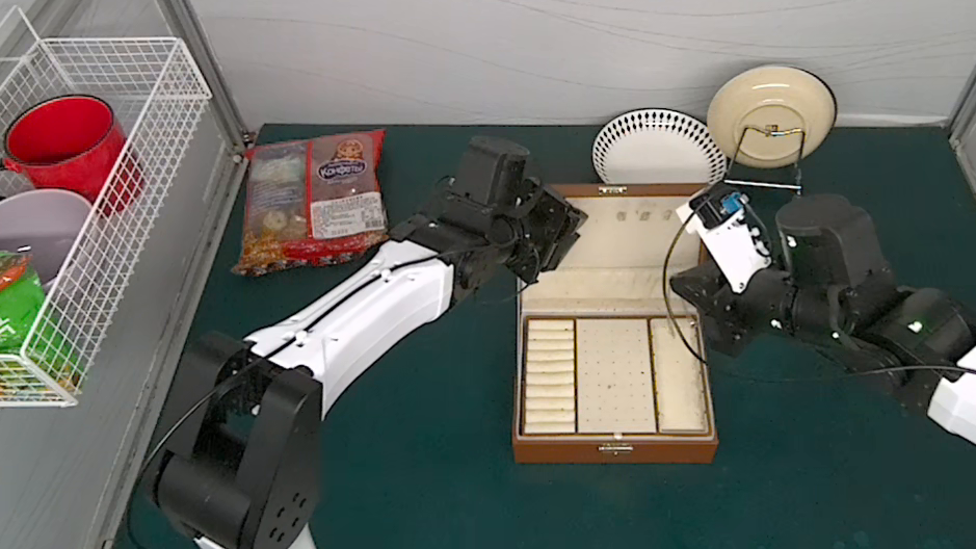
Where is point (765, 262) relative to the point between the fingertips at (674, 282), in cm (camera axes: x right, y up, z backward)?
7.4, 2.6, 7.0
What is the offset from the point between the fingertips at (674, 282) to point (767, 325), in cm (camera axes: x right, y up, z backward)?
6.6, -2.5, 10.9
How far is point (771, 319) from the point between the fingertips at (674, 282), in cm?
13.6
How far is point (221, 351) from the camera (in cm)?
48.5
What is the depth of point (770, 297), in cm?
64.8
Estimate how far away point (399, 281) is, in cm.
59.4
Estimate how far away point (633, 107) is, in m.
1.21
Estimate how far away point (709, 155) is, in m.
1.18
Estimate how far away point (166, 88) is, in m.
0.74
